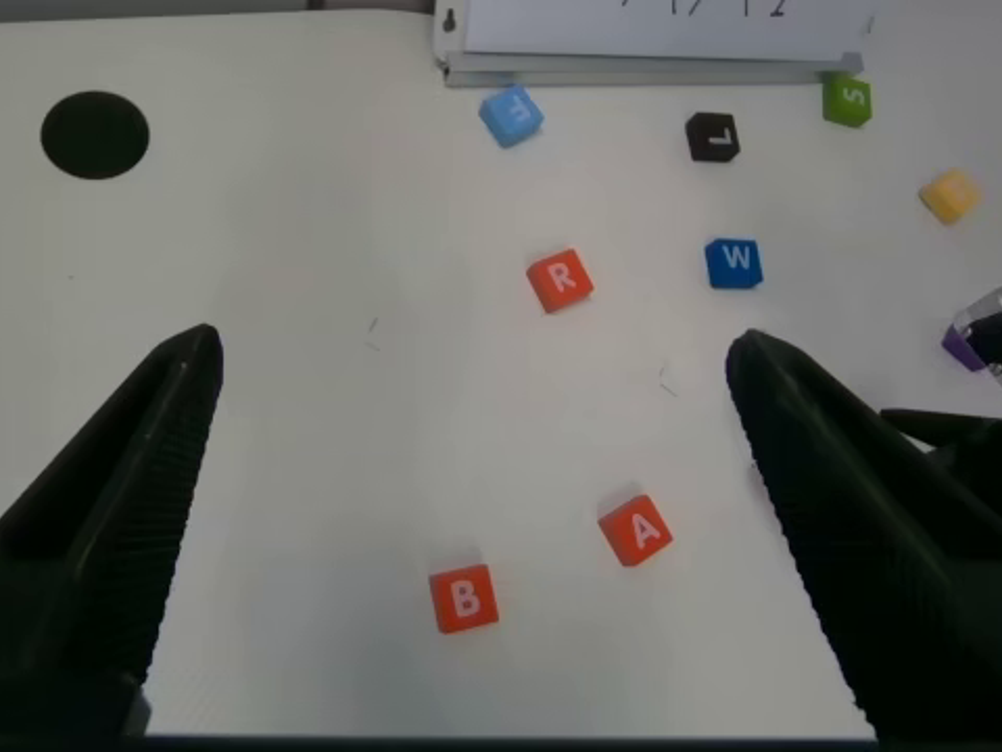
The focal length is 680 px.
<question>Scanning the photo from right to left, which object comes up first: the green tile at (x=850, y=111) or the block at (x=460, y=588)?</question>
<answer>the green tile</answer>
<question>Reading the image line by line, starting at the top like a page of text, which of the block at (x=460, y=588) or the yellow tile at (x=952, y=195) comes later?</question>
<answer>the block</answer>
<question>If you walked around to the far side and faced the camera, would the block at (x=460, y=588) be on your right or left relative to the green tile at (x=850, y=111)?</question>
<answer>right</answer>
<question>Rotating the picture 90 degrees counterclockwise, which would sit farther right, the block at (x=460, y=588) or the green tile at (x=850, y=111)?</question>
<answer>the block</answer>
